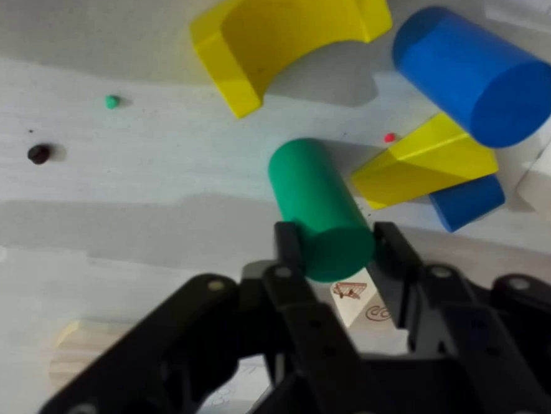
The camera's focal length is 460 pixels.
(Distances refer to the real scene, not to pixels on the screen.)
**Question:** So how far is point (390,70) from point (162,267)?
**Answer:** about 0.141 metres

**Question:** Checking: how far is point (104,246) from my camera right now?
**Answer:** about 0.212 metres

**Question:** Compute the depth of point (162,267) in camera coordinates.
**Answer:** about 0.228 metres

